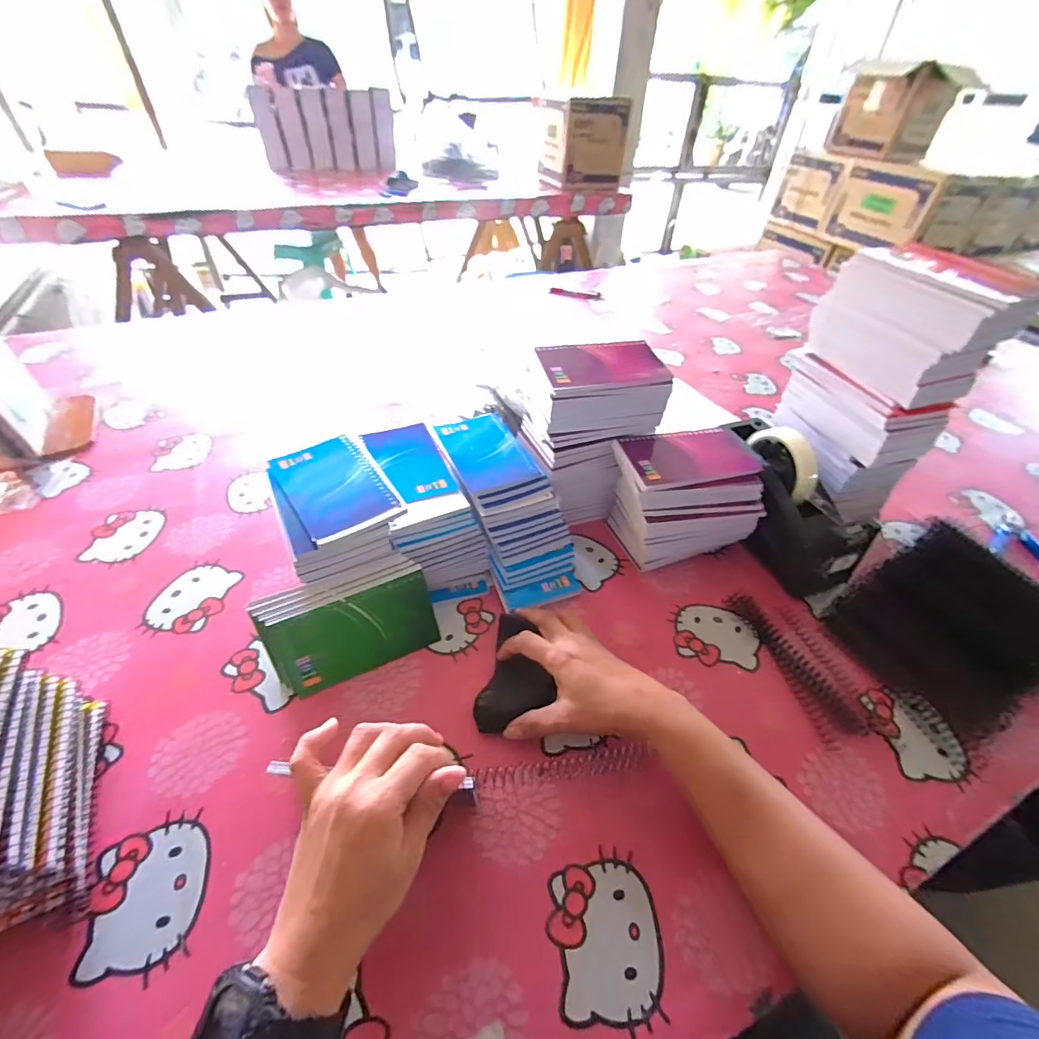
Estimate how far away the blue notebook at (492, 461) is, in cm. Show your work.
Edges: (434, 428), (549, 481)
Actual size ≈ 14.1 cm
Apparent size = √((549 − 434)² + (481 − 428)²) = 127 px
Focal length ≈ 460 px
Depth = focal length × actual size / apparent size = 460 × 14.1 / 127 = 51.1 cm
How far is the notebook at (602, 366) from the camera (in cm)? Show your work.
Edges: (542, 372), (664, 364)
Actual size ≈ 12.7 cm
Apparent size = √((664 − 542)² + (372 − 364)²) = 122 px
Depth = focal length × actual size / apparent size = 460 × 12.7 / 122 = 47.9 cm
